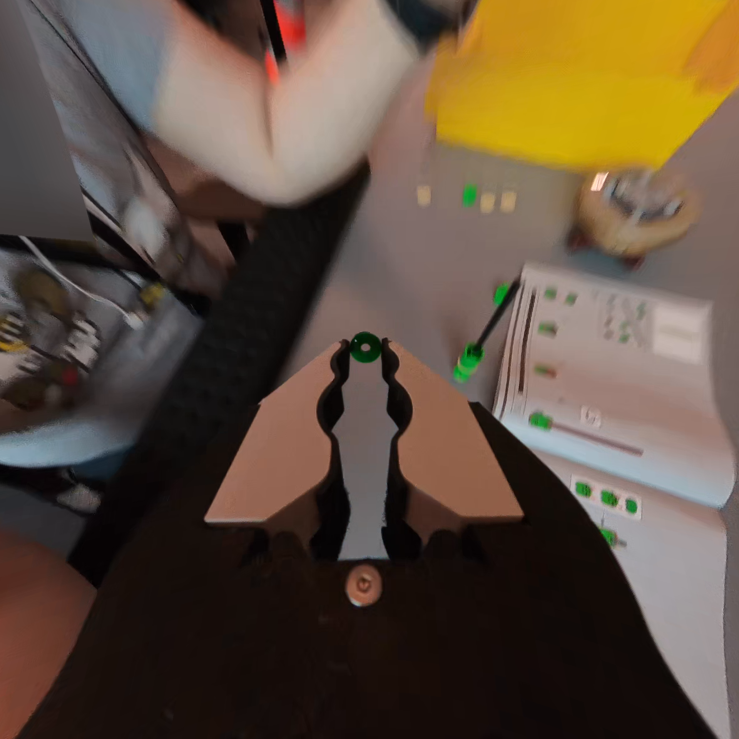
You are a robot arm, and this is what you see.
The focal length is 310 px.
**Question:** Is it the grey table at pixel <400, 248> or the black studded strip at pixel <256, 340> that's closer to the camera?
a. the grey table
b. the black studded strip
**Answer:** b.

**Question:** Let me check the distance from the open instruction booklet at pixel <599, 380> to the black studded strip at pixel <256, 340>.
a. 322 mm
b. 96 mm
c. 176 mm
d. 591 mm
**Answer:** a.

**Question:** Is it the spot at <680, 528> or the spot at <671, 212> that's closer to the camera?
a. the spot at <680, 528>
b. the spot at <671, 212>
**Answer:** a.

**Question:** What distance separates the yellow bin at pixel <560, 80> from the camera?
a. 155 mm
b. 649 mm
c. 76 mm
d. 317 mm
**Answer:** d.

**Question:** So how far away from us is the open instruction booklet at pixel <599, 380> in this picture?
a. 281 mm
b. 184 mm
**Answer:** a.

